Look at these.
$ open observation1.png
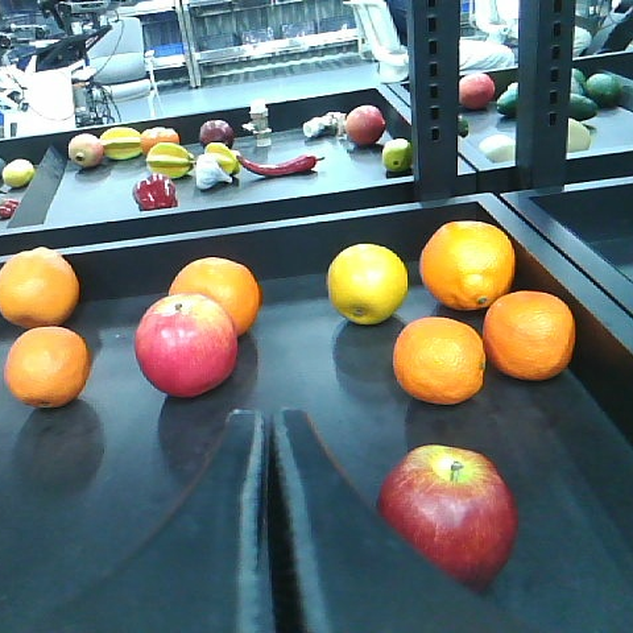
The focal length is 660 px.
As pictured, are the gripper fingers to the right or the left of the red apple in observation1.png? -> left
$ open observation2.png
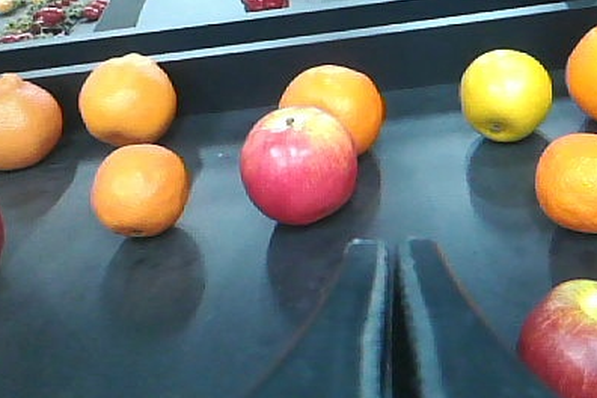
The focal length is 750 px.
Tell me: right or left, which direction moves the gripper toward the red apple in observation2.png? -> right
